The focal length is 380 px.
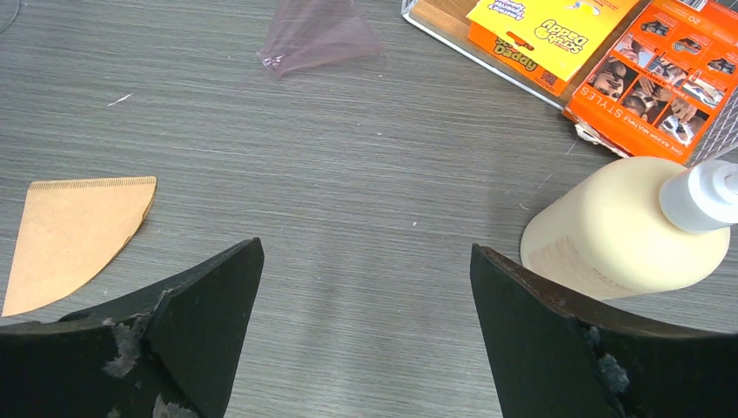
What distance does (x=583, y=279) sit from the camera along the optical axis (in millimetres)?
235

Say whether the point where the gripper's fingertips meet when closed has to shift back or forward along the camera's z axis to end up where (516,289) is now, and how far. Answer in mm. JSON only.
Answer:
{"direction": "back", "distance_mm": 47}

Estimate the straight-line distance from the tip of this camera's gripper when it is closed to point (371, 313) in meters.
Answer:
0.16

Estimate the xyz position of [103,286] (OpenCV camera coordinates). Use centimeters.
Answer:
(-22.2, 6.4, 30.8)

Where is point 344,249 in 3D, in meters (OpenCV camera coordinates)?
(-0.023, 0.033, 0.316)

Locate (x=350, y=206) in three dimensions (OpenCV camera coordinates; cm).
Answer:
(-1.8, -0.3, 32.7)

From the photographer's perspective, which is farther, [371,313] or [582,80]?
[582,80]

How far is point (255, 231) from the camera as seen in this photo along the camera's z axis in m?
0.32

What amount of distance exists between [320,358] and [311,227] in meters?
0.10

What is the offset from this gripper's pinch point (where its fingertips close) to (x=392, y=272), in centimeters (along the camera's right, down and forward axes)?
(2.0, 3.4, 16.0)

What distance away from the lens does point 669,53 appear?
32.8cm

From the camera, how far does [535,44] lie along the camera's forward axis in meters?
0.31

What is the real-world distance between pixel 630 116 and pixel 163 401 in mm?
366

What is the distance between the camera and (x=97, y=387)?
62 millimetres

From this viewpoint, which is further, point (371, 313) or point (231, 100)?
point (231, 100)

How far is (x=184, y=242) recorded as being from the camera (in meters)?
0.32

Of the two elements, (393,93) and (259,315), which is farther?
(393,93)

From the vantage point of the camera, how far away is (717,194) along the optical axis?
164 millimetres

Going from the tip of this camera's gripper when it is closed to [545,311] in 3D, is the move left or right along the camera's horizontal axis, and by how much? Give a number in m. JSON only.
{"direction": "right", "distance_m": 0.043}

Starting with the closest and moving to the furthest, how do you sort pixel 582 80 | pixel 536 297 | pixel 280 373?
pixel 536 297, pixel 280 373, pixel 582 80

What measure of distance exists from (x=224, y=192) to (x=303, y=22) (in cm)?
19.9

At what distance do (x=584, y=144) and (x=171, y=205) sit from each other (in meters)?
0.38

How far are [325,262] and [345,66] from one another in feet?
0.64

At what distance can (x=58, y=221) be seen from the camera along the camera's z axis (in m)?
0.33

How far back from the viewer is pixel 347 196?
330 mm

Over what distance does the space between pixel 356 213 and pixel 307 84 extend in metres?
0.14

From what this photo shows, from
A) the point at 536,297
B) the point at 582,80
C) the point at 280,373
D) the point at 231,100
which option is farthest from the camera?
the point at 231,100
